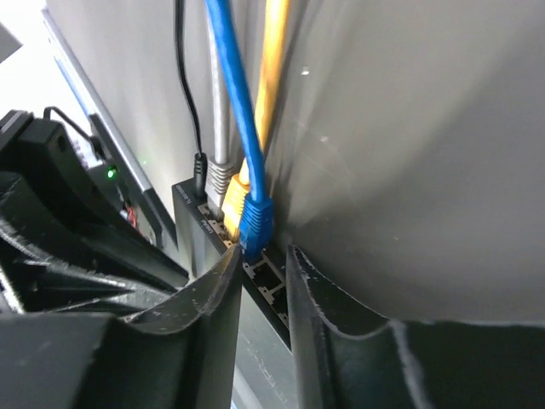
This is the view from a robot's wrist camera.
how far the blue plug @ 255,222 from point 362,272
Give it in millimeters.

around 46 millimeters

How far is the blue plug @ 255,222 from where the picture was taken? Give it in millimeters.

around 136 millimeters

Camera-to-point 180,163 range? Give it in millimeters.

around 228 millimeters

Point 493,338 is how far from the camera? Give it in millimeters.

around 33 millimeters

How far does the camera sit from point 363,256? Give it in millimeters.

around 112 millimeters

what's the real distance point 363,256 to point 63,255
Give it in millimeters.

around 130 millimeters

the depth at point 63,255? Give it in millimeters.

around 149 millimeters

